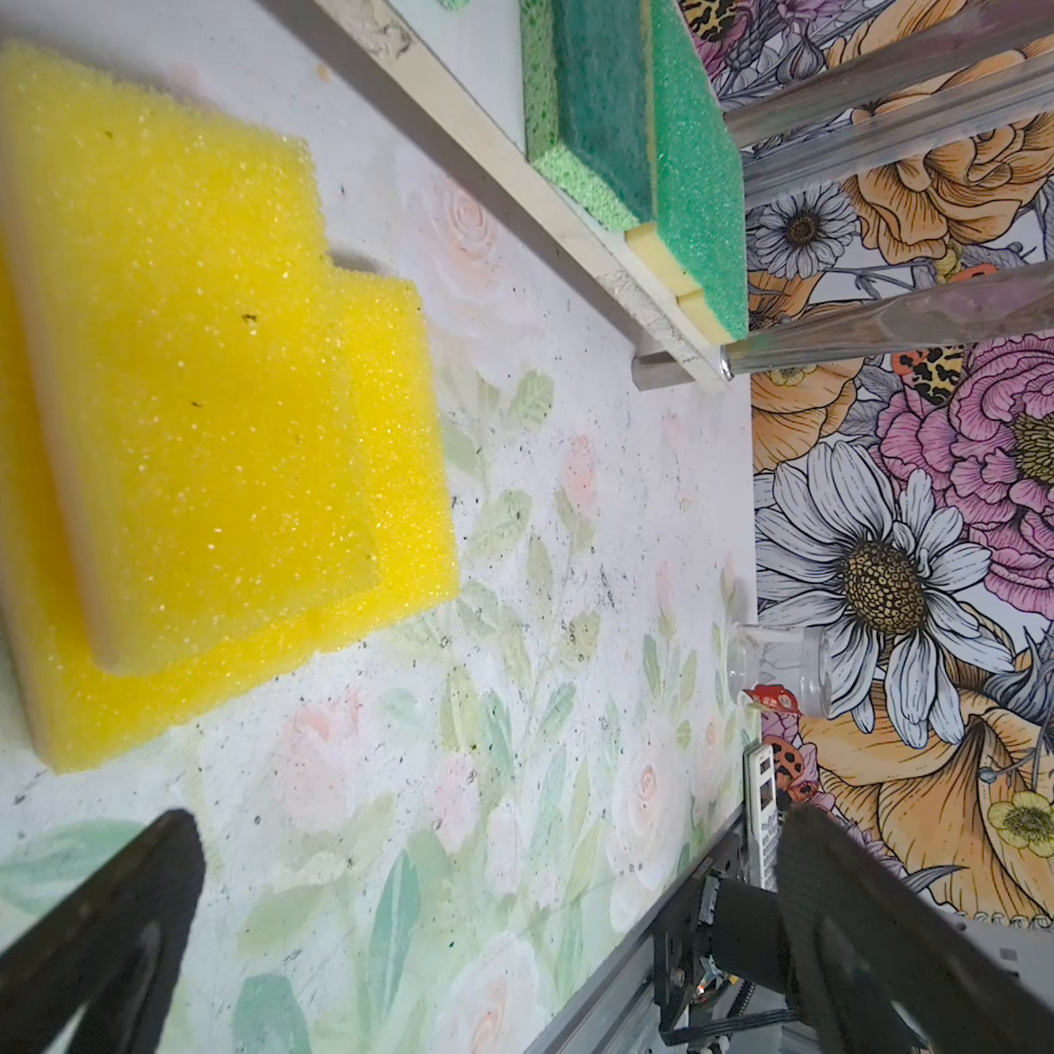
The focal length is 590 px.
Can you tell me if the green sponge at 581,38 is right or left of the yellow sponge at 166,239 in this shot?
(a) right (b) left
-> a
Down or up in the picture: which way must the yellow sponge at 166,239 go to end up at the green sponge at 581,38?
(a) down (b) up
-> b
Estimate the width of the yellow sponge at 166,239: is it above 2 inches?
(a) Yes (b) No
-> a
